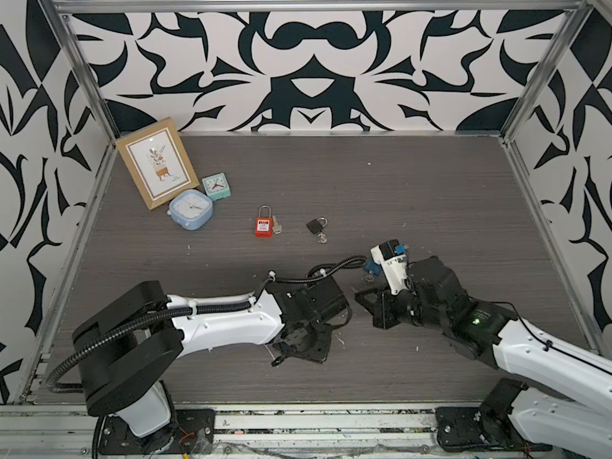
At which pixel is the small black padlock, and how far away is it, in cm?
(315, 225), 103.4 cm
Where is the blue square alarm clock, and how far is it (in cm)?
(191, 209), 102.5 cm
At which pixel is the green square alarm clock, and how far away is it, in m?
(217, 186), 1.091 m
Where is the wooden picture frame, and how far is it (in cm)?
(160, 165), 105.0 cm
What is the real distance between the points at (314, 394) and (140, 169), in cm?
64.1
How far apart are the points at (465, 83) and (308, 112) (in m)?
0.44
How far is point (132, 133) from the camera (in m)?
1.01
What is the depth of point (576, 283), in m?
1.01
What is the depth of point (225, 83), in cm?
115.1
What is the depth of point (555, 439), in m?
0.59
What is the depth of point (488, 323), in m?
0.60
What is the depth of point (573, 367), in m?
0.51
